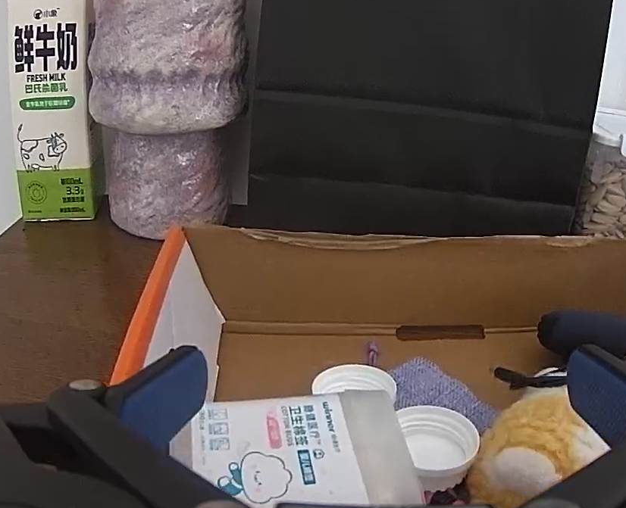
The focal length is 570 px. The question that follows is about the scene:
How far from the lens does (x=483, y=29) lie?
0.369m

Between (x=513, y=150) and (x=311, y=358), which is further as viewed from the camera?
(x=513, y=150)

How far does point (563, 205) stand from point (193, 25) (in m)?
0.315

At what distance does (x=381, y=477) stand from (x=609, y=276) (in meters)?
0.251

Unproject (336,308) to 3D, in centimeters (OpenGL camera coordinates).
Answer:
(1.4, -3.4, -35.2)

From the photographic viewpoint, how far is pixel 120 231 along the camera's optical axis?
1.576ft

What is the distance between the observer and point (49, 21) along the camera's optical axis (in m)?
0.406

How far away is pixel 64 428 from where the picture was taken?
0.085 meters

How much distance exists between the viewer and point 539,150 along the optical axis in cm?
39.7

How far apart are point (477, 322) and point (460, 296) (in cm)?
2.6

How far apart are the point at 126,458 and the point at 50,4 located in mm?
443

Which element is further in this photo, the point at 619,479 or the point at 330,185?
the point at 330,185

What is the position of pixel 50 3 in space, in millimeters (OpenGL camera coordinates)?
(-224, 199, -399)

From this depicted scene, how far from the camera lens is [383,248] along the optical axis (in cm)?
33.2

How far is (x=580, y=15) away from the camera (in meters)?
0.346

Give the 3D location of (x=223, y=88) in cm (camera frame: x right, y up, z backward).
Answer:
(-7.1, 12.6, -42.2)

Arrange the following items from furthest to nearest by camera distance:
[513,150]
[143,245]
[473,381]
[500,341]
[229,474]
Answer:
[143,245] > [513,150] > [500,341] > [473,381] > [229,474]

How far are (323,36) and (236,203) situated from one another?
17.6cm

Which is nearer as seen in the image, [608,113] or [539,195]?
[539,195]

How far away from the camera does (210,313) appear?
32.9 cm

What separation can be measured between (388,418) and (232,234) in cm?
16.0

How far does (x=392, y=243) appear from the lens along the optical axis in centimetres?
33.1

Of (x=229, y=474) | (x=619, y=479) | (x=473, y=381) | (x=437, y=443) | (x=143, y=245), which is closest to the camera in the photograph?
(x=619, y=479)
